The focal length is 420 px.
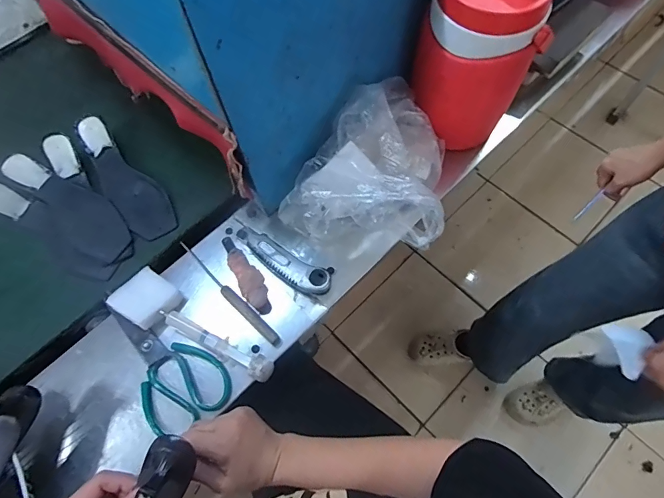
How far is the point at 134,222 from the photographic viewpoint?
63.2cm

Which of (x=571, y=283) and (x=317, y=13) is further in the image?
(x=571, y=283)

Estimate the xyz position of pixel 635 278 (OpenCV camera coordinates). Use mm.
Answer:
(447, 44, 616)

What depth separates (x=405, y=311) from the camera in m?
1.40

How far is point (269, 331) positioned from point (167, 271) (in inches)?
6.95

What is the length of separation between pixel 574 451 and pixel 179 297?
48.19 inches

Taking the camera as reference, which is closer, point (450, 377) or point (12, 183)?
point (12, 183)

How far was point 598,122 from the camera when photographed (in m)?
1.78

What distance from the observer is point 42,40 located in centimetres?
81.8

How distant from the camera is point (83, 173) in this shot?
2.149 feet

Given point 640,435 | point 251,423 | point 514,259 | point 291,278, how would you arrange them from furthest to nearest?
point 514,259, point 640,435, point 291,278, point 251,423

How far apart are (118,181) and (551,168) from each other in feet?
5.23

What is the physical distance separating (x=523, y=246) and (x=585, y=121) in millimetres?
739

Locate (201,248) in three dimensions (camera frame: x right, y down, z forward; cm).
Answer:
(-18.4, 0.0, 58.9)

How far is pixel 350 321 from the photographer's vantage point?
1383 mm

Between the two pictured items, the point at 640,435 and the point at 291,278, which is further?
the point at 640,435

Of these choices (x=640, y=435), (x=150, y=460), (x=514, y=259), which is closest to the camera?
(x=150, y=460)

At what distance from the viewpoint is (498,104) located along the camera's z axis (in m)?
0.56

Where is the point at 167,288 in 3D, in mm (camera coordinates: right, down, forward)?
(-212, 51, 536)

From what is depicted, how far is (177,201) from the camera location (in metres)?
0.64

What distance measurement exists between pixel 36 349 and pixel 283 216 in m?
0.38

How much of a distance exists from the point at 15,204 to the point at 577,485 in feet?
4.87

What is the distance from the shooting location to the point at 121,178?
0.65m
